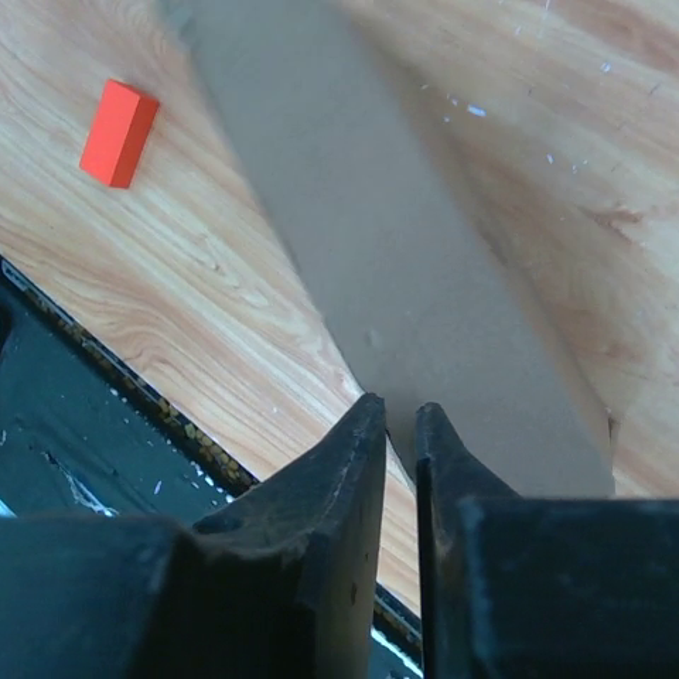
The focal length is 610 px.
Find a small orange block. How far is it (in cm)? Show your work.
Pixel: (128, 109)
Opposite edges: (100, 181), (134, 89)
Span in pixels = sqrt((134 - 100)^2 + (181 - 89)^2) = 98 px
True span: about 5.0 cm
Distance from the camera = focal length * true span / span in pixels = 610 * 5.0 / 98 = 31.1 cm
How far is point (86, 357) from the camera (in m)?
0.36
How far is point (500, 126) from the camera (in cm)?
25.6
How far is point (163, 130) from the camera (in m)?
0.32
